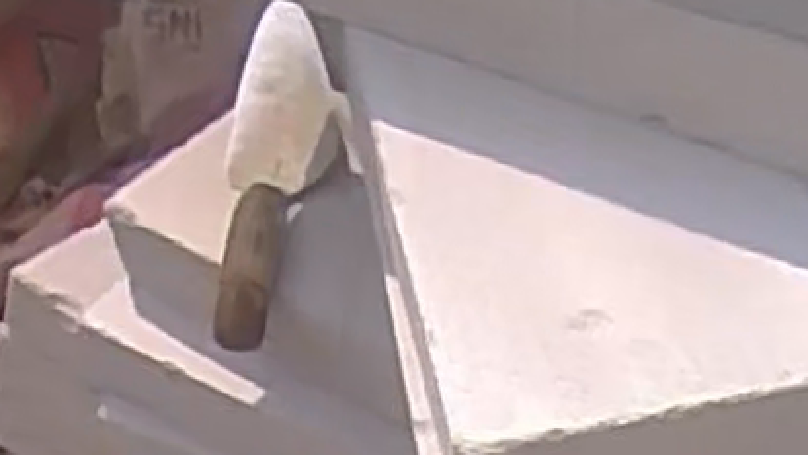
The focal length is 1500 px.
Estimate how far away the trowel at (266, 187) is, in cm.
104.6
